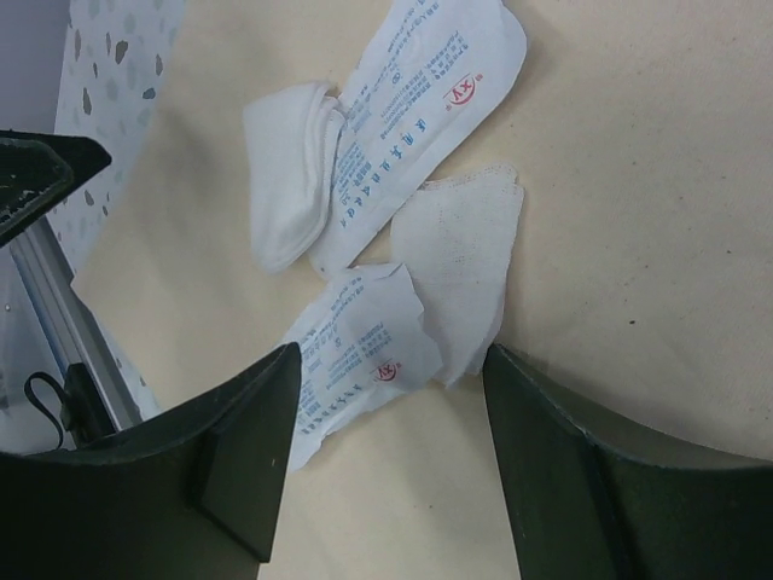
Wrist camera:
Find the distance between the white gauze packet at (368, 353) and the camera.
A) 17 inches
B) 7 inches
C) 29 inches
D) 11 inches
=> B)
